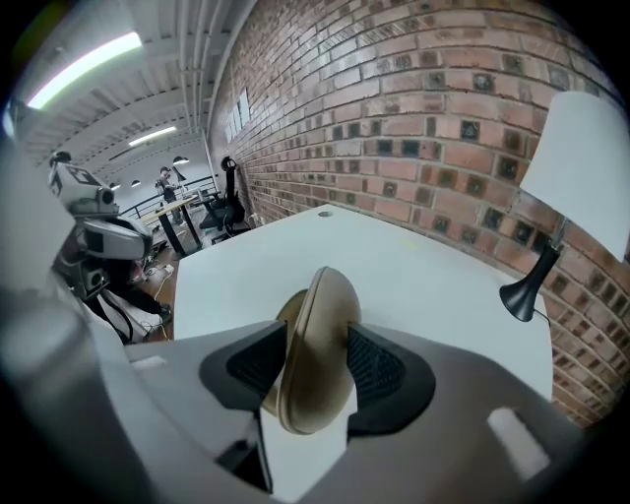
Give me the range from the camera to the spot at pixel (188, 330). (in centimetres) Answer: That's 18.9 centimetres.
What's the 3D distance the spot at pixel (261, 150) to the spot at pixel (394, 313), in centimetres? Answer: My estimate is 127.2 centimetres.
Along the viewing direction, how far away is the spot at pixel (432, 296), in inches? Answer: Approximately 8.5 inches.
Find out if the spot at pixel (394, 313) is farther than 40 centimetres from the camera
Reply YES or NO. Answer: NO
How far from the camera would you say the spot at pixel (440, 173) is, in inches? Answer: Somewhere near 10.9 inches.
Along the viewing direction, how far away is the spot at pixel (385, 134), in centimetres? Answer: I'd estimate 33.7 centimetres.
